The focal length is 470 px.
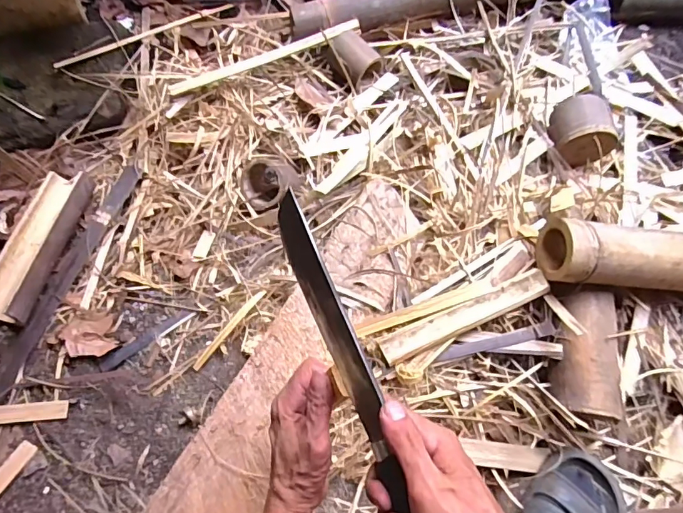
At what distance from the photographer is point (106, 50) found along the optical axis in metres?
0.77

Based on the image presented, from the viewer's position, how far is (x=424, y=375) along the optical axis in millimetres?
579

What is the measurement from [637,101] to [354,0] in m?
0.51

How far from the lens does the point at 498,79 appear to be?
787 mm

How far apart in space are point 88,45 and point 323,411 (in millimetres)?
747

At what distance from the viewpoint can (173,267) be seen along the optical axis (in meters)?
0.68

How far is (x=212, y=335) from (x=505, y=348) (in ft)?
1.28

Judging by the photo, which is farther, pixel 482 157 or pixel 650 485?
pixel 482 157

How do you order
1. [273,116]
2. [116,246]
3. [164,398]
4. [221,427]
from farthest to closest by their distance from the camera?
[273,116] > [116,246] > [164,398] > [221,427]

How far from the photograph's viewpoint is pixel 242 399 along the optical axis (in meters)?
0.57

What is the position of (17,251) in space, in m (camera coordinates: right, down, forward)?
(-0.472, -0.007, 0.681)

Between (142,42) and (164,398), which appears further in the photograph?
(142,42)

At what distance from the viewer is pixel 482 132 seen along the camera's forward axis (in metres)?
0.73

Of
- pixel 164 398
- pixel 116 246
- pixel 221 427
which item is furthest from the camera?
pixel 116 246

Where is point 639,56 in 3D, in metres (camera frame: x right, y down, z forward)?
(0.490, -0.329, 0.767)

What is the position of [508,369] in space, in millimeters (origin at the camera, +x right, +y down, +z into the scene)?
(217, 147, 606)

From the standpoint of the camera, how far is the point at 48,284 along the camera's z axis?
0.67m

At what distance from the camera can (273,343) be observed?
1.957 feet

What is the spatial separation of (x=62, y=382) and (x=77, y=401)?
0.113 ft

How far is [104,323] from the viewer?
648 mm

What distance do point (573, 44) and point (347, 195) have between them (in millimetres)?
501

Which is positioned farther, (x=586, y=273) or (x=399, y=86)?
(x=399, y=86)

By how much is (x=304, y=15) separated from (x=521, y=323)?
2.057ft
